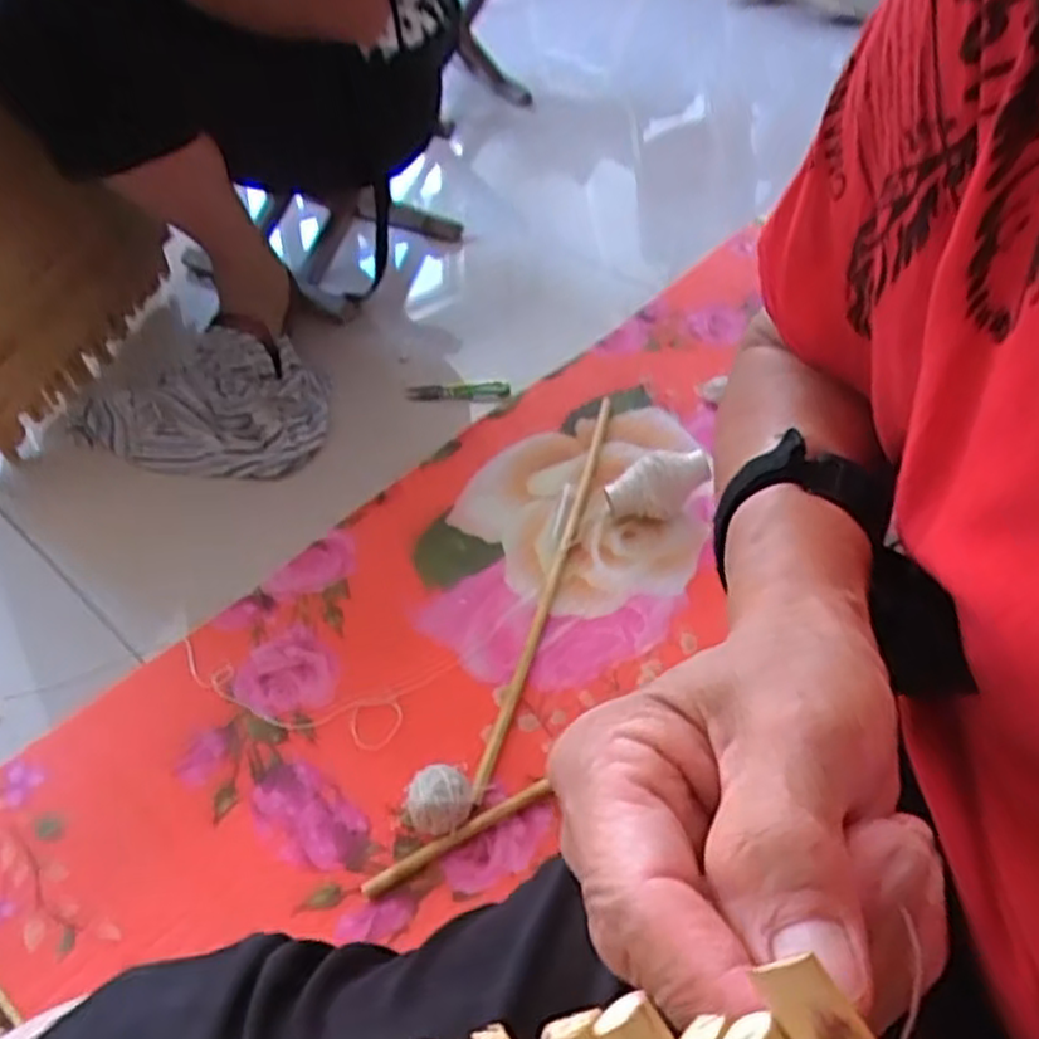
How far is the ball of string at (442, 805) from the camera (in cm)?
67.4
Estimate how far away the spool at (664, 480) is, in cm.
93.6
